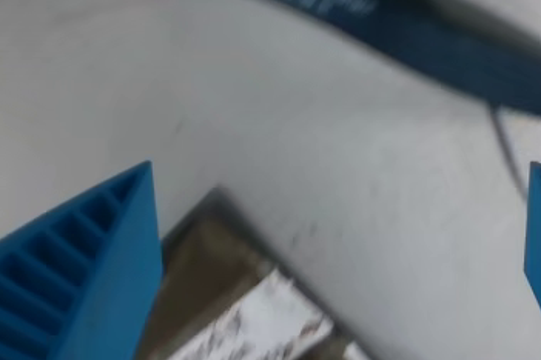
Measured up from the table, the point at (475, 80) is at 1.9 cm.
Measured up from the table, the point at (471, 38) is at 1.8 cm.
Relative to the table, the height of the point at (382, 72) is 0.0 cm.
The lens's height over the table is 32.7 cm.
